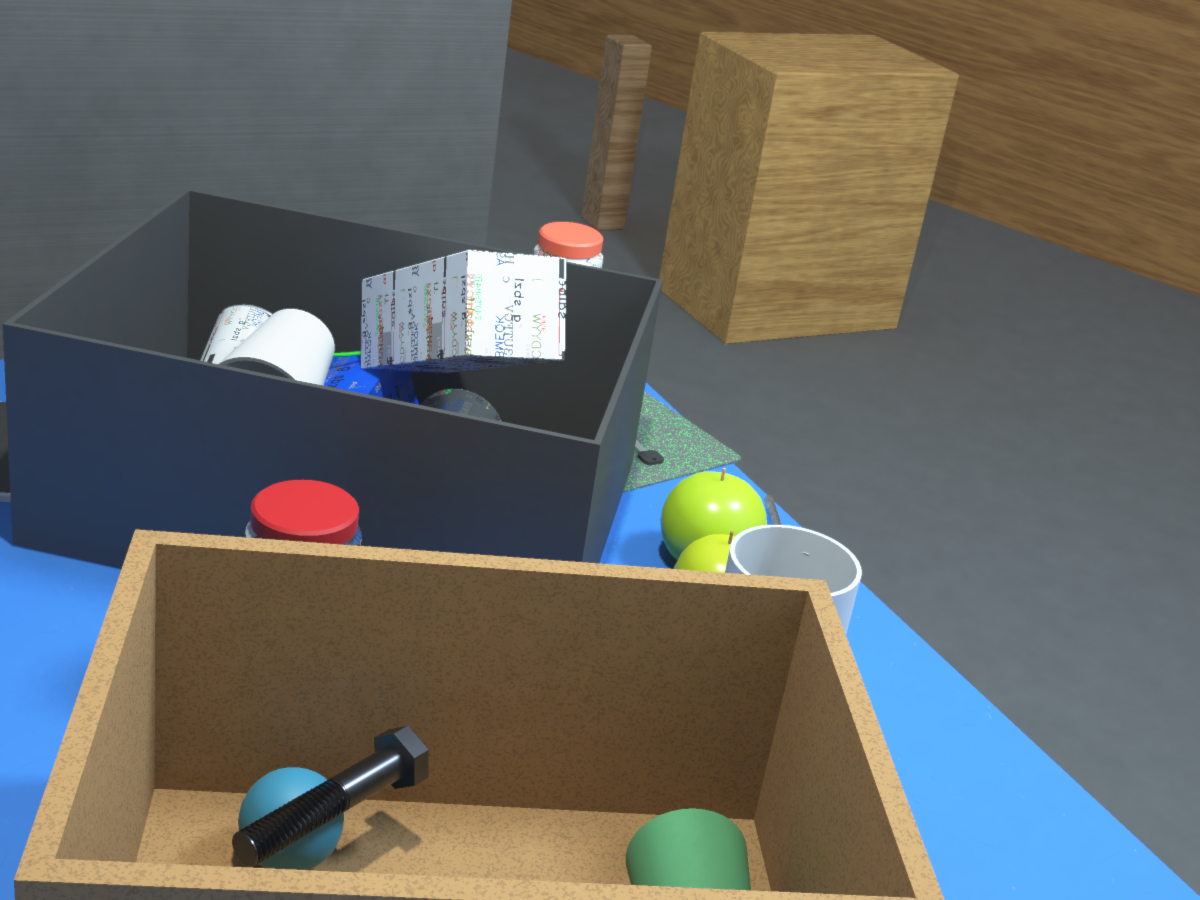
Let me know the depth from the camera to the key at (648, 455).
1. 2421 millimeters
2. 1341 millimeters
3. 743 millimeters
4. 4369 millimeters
2.
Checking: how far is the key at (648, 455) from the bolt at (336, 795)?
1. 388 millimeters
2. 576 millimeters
2.
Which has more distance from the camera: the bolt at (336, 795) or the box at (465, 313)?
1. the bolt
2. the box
2.
